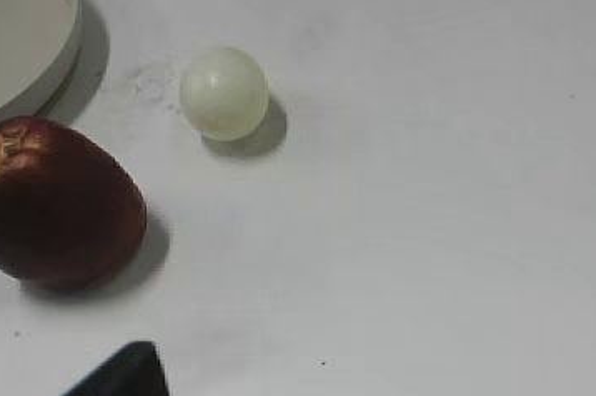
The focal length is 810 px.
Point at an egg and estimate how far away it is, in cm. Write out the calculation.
Pixel: (225, 94)
Edges: (203, 52), (246, 137)
Apparent size = √((246 - 203)² + (137 - 52)²) = 95 px
Actual size ≈ 4.7 cm
Depth = focal length × actual size / apparent size = 810 × 4.7 / 95 = 40.1 cm
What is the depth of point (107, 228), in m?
0.37
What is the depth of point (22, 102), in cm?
43.8
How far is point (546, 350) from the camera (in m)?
0.36
